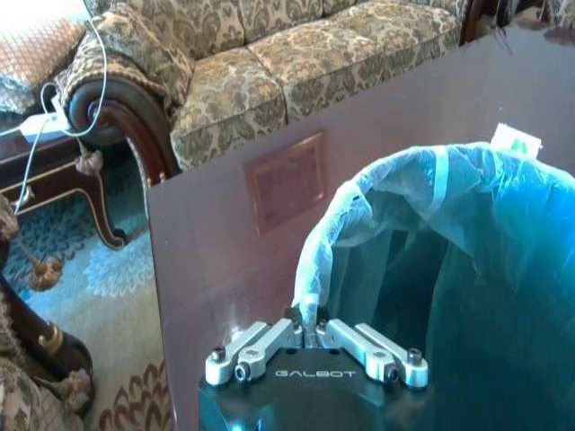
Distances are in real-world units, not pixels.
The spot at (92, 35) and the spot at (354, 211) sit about 1.5 meters from each other.
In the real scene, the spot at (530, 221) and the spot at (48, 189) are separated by 1.6 meters, point to point.
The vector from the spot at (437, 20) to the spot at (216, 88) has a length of 1.3 meters.
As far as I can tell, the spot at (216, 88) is 1.4 meters from the camera.
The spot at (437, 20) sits 1.6 meters from the camera.
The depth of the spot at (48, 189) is 1.3 meters.
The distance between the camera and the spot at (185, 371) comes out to 0.5 meters.
